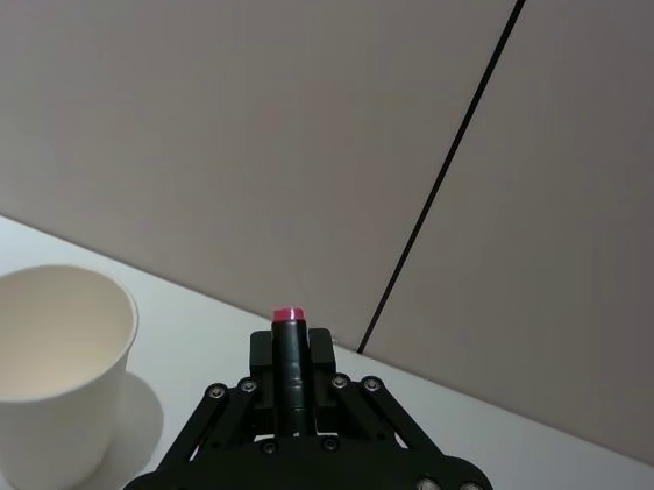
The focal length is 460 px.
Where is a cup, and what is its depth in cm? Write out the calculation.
Position in the image: (32, 349)
Edge pixels: (0, 277), (106, 450)
Apparent size = √((106 − 0)² + (450 − 277)²) = 203 px
Physical size ≈ 11.7 cm
Depth = focal length × physical size ÷ apparent size = 460 × 11.7 ÷ 203 = 26.5 cm
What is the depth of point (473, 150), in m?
0.285
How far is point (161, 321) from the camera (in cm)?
38.6
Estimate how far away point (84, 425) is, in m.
0.224
